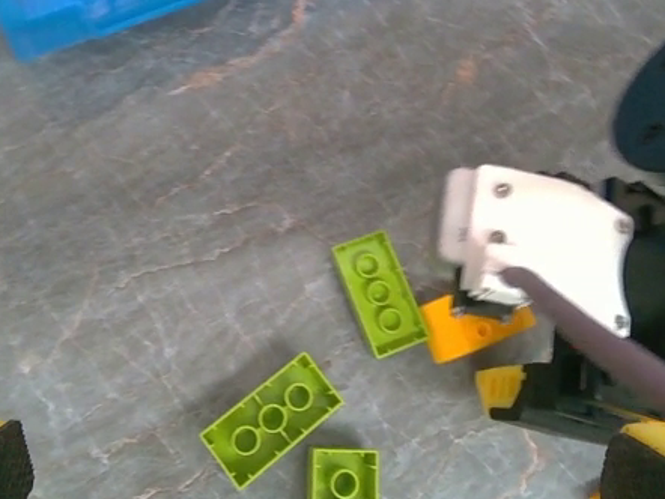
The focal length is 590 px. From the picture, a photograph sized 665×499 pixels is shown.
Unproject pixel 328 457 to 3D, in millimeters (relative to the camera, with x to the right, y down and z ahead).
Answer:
(-2, 101, 290)

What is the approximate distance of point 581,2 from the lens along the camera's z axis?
415 mm

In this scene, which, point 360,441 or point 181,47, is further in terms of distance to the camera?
point 181,47

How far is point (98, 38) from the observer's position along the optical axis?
13.38 inches

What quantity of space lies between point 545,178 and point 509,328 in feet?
0.360

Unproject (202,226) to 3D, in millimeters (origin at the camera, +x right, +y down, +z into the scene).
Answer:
(-72, -13, 323)

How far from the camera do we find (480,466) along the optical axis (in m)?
0.319

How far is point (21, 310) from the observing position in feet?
0.966

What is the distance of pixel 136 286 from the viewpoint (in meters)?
0.308

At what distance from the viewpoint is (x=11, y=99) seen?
321 millimetres

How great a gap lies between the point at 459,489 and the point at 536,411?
0.277ft

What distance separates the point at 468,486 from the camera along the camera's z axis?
31.5 cm

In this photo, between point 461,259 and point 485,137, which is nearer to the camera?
point 461,259

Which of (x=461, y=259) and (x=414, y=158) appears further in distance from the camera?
(x=414, y=158)

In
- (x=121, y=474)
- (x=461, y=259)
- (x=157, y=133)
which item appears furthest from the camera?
(x=157, y=133)

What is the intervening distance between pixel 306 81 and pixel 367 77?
0.039 meters

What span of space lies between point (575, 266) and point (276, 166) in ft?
0.577

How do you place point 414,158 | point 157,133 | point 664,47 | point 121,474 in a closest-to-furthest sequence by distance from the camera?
point 664,47 → point 121,474 → point 157,133 → point 414,158

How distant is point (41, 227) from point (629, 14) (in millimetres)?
413

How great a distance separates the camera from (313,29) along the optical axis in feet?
1.210

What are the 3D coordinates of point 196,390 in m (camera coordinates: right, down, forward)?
(-0.070, 0.071, 0.301)

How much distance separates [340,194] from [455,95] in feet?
0.340

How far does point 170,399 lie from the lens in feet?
0.977
